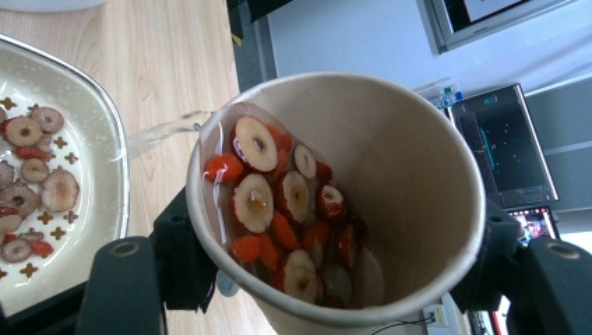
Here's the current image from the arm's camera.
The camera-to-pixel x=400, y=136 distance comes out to 3.8 inches.
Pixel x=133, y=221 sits 12.5 inches from the camera.
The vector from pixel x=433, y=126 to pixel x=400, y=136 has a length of 0.5 inches.
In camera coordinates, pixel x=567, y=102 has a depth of 61.3 inches.
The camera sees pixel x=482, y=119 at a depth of 62.4 inches.
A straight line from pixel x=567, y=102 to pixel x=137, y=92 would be 79.1 inches long.
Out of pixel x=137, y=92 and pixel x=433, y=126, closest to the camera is pixel x=433, y=126.
